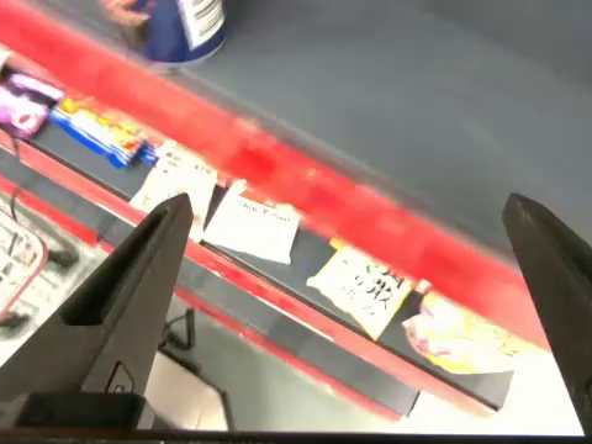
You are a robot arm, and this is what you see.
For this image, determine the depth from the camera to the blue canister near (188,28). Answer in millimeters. 221 mm.
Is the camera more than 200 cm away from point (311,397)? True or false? False.
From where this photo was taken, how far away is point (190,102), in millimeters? 242 mm.
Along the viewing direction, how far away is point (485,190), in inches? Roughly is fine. 9 in.
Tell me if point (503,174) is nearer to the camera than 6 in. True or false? False.
